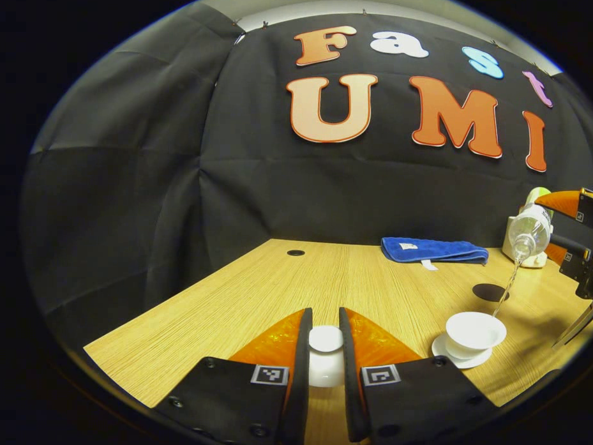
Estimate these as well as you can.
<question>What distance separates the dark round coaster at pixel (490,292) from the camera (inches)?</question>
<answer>10.8 inches.</answer>
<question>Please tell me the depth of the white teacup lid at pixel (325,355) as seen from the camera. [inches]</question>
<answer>3.5 inches.</answer>
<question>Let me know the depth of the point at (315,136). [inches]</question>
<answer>25.9 inches.</answer>
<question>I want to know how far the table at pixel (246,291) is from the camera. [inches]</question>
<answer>15.2 inches.</answer>
